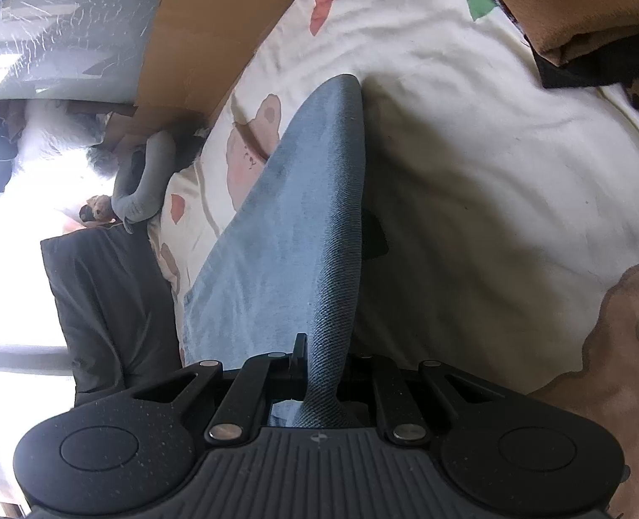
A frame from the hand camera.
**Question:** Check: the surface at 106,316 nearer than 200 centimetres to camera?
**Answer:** yes

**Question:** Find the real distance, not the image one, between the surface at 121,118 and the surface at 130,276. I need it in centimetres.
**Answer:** 46.8 centimetres

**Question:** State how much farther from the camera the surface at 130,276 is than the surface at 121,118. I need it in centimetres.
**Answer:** 14.0 centimetres

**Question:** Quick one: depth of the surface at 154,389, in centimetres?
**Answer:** 7.0 centimetres

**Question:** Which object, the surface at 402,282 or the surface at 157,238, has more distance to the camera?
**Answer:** the surface at 157,238

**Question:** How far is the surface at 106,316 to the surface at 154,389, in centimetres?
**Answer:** 94.5 centimetres

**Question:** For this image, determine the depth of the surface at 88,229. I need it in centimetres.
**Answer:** 82.1 centimetres

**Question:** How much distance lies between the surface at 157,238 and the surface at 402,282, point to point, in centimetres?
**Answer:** 81.8 centimetres

